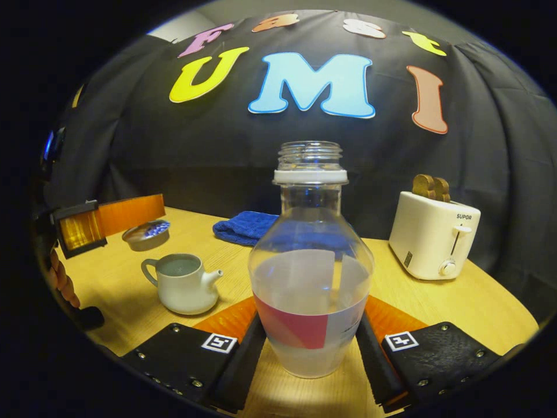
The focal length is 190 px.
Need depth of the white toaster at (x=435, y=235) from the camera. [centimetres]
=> around 20.4 cm
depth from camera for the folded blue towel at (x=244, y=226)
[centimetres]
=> around 40.8 cm
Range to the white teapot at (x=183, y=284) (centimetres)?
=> around 17.4 cm
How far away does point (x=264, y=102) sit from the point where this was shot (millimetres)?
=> around 427 mm
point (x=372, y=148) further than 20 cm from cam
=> yes
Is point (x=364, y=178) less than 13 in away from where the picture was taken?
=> no
